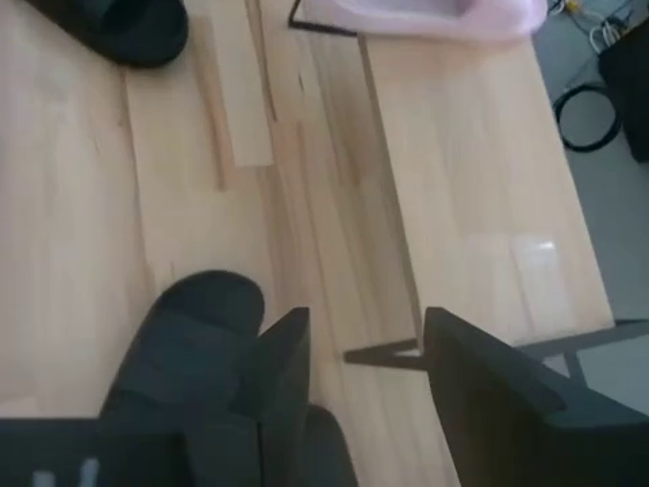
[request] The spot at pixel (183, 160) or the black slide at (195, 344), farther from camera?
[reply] spot at pixel (183, 160)
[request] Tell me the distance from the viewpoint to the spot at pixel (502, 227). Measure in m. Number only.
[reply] 0.36
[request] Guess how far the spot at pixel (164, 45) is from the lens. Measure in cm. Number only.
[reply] 42
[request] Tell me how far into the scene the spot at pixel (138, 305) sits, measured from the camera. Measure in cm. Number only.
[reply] 38
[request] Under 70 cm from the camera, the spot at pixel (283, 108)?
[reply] yes
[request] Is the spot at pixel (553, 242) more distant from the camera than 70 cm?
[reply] no
